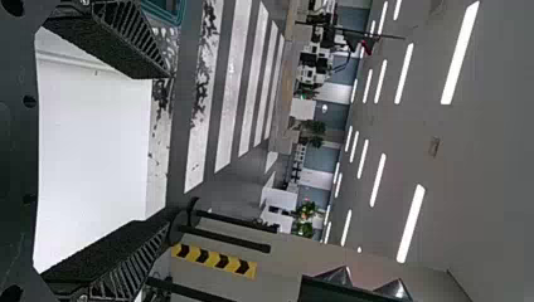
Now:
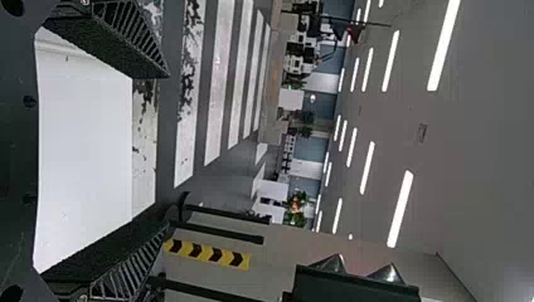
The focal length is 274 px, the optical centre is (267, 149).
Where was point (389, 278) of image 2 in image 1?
[398, 294]
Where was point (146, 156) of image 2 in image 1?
[159, 161]
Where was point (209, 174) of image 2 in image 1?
[219, 180]
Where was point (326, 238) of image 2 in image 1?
[334, 250]
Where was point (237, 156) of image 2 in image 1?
[247, 164]
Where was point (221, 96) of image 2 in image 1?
[233, 104]
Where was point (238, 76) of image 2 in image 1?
[251, 85]
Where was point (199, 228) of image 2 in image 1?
[207, 234]
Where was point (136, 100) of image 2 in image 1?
[152, 107]
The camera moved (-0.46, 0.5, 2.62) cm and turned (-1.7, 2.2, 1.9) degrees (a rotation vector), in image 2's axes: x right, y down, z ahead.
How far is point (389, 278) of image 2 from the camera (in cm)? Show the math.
In image 1: (398, 294)
Lens distortion: small
With the camera's turn undone = (398, 294) rotated by (1.7, -2.2, -1.9) degrees = (388, 277)
Disparity in x = 388 - 389 = -1 px, too small to triangulate
Depth by eye ≈ 168.4 cm
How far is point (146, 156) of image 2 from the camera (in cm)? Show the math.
In image 1: (159, 161)
Lens distortion: small
With the camera's turn undone = (159, 161) rotated by (1.7, -2.2, -1.9) degrees = (147, 157)
Disparity in x = 147 - 146 = 1 px, too small to triangulate
Depth by eye ≈ 197.2 cm
